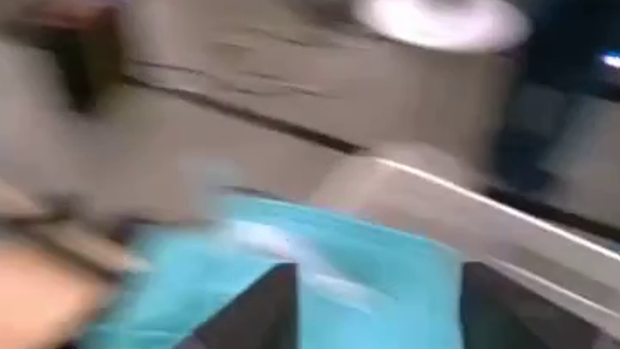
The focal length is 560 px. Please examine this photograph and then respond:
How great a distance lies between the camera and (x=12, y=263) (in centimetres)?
67.9

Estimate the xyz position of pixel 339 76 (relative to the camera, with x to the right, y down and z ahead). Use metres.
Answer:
(0.141, -0.464, 2.670)

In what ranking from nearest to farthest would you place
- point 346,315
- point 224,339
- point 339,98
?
point 224,339 → point 346,315 → point 339,98

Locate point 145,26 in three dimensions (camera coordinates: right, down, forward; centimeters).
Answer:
(-87.4, -78.2, 300.5)

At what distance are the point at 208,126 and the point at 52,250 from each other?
1693 millimetres

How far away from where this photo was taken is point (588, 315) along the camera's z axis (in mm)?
374

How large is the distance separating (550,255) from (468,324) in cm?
30.9

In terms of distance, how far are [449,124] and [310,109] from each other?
60.8cm

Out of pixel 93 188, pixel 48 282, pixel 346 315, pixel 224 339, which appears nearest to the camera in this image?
pixel 224 339

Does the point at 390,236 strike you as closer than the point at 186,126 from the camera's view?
Yes

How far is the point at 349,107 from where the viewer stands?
8.140ft

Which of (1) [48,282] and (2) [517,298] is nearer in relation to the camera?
(2) [517,298]

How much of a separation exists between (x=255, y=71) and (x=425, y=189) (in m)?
2.381

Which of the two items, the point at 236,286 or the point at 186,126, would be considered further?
the point at 186,126

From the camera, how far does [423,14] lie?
1.610 metres

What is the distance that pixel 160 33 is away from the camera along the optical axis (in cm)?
294.7

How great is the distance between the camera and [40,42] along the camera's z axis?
2145mm

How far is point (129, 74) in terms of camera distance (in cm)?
264.1

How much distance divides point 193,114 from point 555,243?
217.8 cm

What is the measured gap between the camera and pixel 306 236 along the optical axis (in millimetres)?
364

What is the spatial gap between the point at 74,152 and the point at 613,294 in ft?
7.112

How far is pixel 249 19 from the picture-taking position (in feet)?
10.139

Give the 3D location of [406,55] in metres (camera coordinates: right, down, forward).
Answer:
(0.491, -0.600, 2.844)
